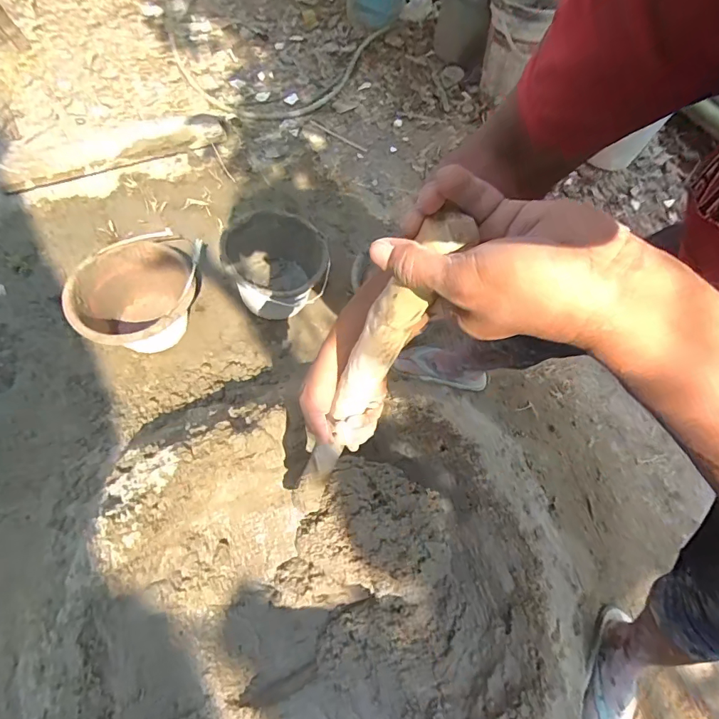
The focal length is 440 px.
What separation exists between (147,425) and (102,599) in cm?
44.1

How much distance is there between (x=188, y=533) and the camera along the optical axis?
0.92 metres

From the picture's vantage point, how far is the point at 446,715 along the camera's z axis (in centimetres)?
78.6

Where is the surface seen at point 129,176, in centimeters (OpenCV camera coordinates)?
(-81.8, -65.2, 157.8)

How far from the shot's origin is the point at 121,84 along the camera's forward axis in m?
1.91

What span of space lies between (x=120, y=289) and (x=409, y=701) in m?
1.22

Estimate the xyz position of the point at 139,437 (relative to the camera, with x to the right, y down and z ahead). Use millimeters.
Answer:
(-541, 192, 1107)

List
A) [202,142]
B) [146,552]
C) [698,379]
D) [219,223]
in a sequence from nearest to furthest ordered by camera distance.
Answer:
[698,379] → [146,552] → [219,223] → [202,142]

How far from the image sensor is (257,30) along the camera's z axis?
211.0cm

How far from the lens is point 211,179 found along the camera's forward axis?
161.4cm

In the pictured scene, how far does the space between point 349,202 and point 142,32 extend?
62.34 inches

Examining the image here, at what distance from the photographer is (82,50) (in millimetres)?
2064

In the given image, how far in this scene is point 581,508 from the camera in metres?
1.13

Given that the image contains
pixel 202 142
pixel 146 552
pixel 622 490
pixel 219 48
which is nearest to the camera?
pixel 146 552

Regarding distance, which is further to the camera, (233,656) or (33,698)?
(233,656)

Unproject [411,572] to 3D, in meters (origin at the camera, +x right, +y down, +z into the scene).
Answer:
(0.084, 0.341, 0.702)

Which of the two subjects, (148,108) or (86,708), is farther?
(148,108)

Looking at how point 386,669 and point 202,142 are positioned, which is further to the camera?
point 202,142

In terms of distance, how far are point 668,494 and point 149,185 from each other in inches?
75.82

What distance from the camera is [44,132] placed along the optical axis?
1723 millimetres

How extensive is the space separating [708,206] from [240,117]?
1924 millimetres

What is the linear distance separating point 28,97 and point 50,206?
2.462 ft

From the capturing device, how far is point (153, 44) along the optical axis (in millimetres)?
2120
